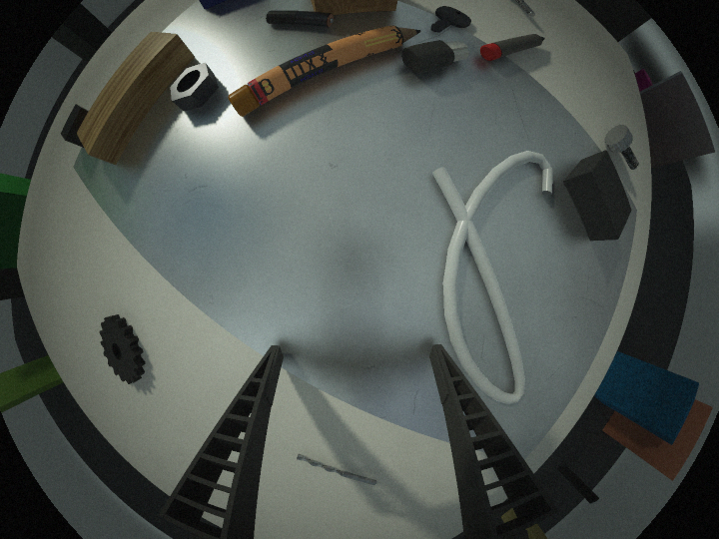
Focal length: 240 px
Q: How far is the gear located at (128, 347) from where the picture was taken?
A: 0.094 meters.
Q: Let me check the distance from the marker located at (316, 65) to the gear located at (128, 347).
A: The distance is about 0.191 meters.
Q: What's the length of the vector from the battery located at (300, 18) to the plug located at (433, 55)?
A: Approximately 0.086 meters.
Q: Tell me how far into the scene the battery located at (300, 18) sits, measured from the camera.
A: Looks like 0.085 meters.
Q: Guess how far the block located at (599, 197) is from the lens.
A: The block located at (599, 197) sits about 0.082 meters away.
Q: What's the depth of the marker located at (316, 65) in this frame?
A: I'd estimate 0.085 meters.
